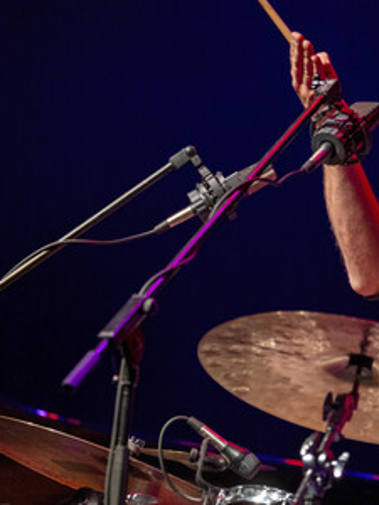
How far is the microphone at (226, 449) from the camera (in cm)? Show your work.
Edge pixels: (186, 422), (258, 470)
Physical span across the view ≈ 13.0 cm
Span in pixels = √((258 − 186)² + (470 − 422)²) = 87 px
Focal length ≈ 4230 px
Depth = focal length × physical span / span in pixels = 4230 × 13.0 / 87 = 632.1 cm
